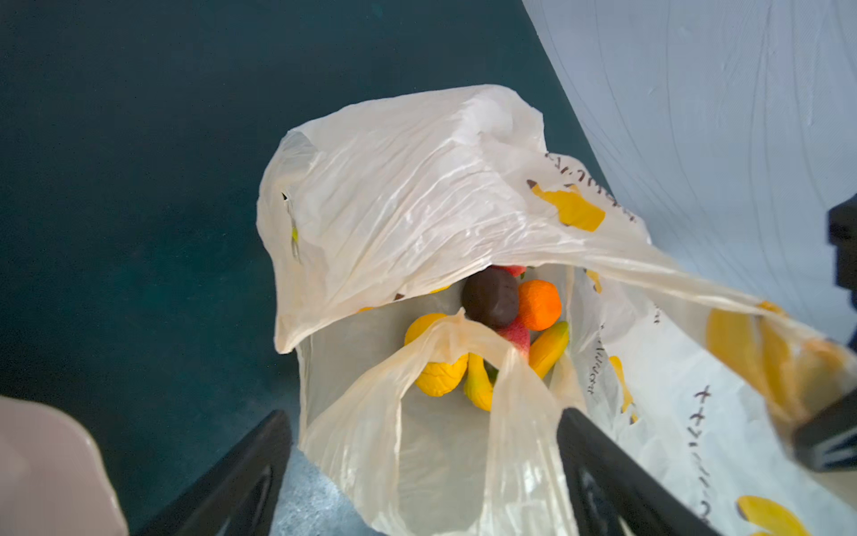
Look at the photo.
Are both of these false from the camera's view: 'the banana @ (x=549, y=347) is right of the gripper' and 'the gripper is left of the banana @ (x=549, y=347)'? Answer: no
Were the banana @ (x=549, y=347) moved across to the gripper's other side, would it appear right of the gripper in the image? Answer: no
